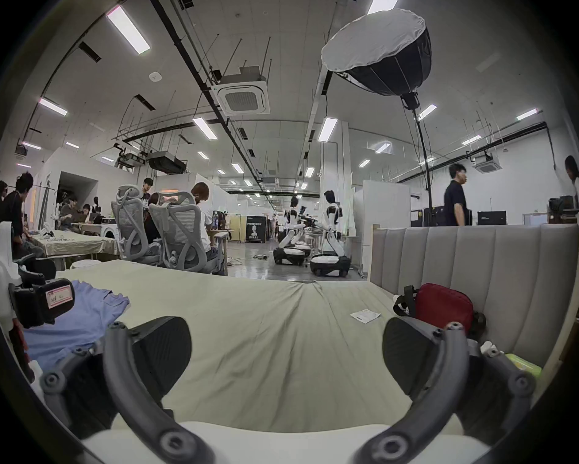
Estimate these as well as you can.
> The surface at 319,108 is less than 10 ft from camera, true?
no
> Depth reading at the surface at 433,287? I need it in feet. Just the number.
1.4
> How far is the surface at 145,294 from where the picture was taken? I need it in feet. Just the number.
1.8
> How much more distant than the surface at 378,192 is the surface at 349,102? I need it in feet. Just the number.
4.7
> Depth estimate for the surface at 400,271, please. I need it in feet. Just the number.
2.4
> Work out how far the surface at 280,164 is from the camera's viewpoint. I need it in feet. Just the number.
25.2
